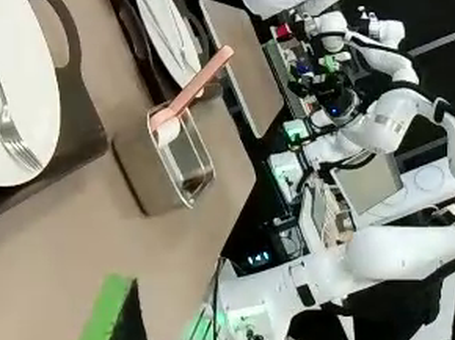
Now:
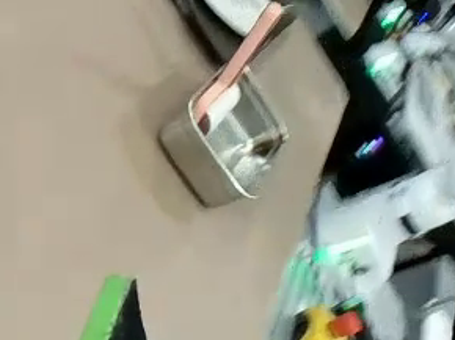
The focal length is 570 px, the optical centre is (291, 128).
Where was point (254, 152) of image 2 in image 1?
[184, 186]
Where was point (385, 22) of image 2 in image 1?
[288, 133]
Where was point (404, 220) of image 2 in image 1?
[301, 290]
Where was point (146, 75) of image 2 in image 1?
[106, 95]
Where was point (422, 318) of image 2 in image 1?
out of view
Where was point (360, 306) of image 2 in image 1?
out of view
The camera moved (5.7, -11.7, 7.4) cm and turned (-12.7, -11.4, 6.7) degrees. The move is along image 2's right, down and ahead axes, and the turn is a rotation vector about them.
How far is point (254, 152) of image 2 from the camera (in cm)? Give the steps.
In image 1: (184, 186)
Lens distortion: small
Without the rotation = (184, 186) rotated by (12.7, 11.4, -6.7) degrees = (299, 64)
Shift in y = 64 - 152 = -88 px
Pixels from centre = 64 - 128 = -64 px
Depth = (focal length · move down - pixels from centre · move ahead) / shift = (570 · (-11.7) - (-64) · 7.4) / (-88) = (-6669 - (-473.6)) / (-88) = -6195.4 / (-88) = 70.4 cm
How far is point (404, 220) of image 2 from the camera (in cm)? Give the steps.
In image 1: (301, 290)
Lens distortion: too large to triangulate
Depth ≈ 107.1 cm
